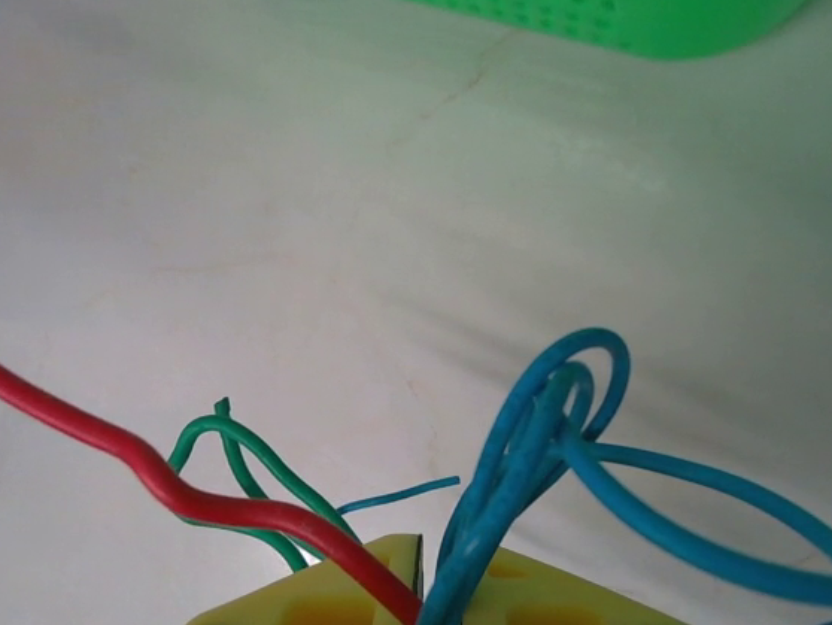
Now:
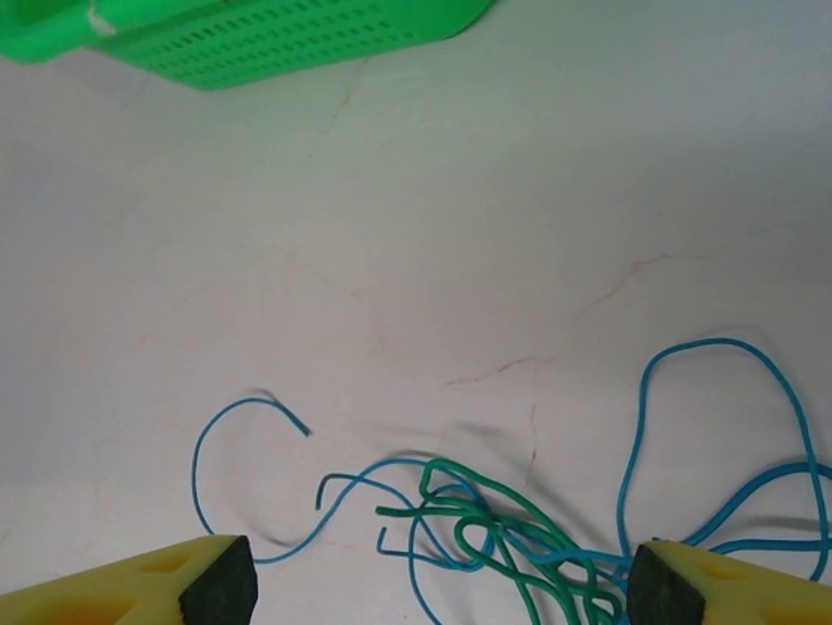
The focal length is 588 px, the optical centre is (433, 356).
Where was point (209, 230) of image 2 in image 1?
[220, 185]
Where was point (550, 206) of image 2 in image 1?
[742, 401]
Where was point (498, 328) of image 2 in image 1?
[606, 534]
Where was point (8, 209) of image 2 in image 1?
out of view
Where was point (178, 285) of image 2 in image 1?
[158, 245]
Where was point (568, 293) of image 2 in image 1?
[724, 535]
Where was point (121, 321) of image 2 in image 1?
[69, 257]
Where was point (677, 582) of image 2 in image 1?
on the gripper
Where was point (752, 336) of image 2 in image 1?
out of view
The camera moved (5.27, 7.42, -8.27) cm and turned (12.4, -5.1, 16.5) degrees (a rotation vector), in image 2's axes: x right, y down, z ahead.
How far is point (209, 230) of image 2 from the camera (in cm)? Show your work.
Same point in image 1: (220, 185)
Lens distortion: small
With the camera's turn undone = (220, 185) rotated by (-12.4, 5.1, -16.5) degrees = (262, 374)
Shift in y = 374 - 230 = 144 px
Pixels from centre = 374 - 356 = 18 px
Depth = (focal length * move down - pixels from centre * move ahead) / shift = (588 * 7.42 - 18 * (-8.27)) / 144 = (4362.96 - (-148.86)) / 144 = 4511.82 / 144 = 31.3 cm
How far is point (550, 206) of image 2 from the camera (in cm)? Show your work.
Same point in image 1: (742, 401)
Lens distortion: small
With the camera's turn undone = (742, 401) rotated by (-12.4, 5.1, -16.5) degrees = (840, 431)
Shift in x = 840 - 550 = 290 px
Pixels from centre = 840 - 433 = 407 px
Depth = (focal length * move right - pixels from centre * move ahead) / shift = (588 * 5.27 - 407 * (-8.27)) / 290 = (3098.76 - (-3365.89)) / 290 = 6464.65 / 290 = 22.3 cm
